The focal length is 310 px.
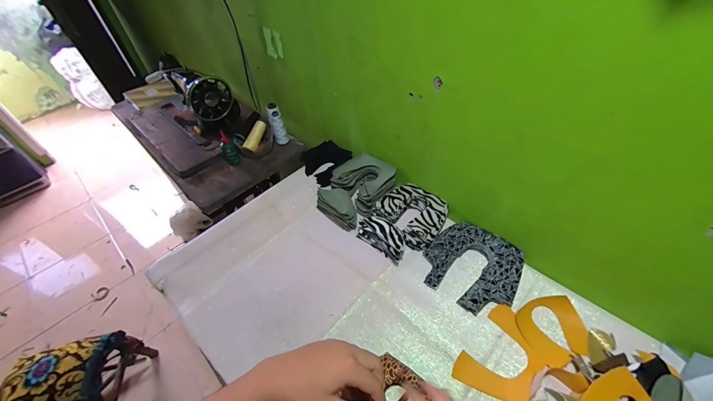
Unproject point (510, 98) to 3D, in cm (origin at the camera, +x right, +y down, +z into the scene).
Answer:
(25.8, -17.1, 51.5)

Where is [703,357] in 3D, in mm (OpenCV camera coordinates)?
(573, 259, 506)

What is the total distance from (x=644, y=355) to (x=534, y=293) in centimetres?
18.2

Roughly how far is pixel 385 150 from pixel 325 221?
25.3cm

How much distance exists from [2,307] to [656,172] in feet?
8.70

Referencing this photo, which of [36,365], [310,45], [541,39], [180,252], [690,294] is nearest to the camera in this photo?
[541,39]

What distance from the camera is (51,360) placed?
100.9cm

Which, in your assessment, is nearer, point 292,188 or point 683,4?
point 683,4

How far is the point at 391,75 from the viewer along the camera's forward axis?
0.68 metres

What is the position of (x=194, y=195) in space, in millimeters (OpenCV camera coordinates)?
(-503, -17, 954)

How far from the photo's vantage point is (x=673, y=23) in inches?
13.30

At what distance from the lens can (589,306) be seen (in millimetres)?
620

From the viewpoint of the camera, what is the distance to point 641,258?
49.5 centimetres

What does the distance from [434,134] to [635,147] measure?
1.125 feet

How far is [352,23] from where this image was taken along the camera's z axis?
0.68m

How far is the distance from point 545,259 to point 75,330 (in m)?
2.01

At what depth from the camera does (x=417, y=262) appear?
709mm

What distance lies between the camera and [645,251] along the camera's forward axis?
0.49 m

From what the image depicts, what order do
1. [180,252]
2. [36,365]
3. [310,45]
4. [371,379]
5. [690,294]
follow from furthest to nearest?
[36,365]
[310,45]
[180,252]
[690,294]
[371,379]

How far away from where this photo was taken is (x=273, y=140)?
1034 mm

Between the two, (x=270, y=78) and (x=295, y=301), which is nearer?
(x=295, y=301)

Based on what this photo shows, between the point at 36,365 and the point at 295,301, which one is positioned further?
the point at 36,365

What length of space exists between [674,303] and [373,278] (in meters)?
0.52
